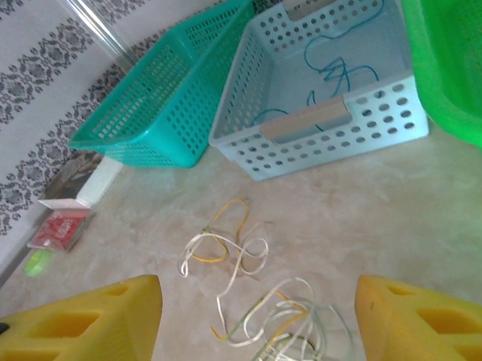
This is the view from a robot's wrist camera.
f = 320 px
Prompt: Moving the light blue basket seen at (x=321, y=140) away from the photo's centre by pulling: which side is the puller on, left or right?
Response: right

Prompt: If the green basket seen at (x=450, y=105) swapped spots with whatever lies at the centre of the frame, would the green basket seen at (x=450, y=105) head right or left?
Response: left

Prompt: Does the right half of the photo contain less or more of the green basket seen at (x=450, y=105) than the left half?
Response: more

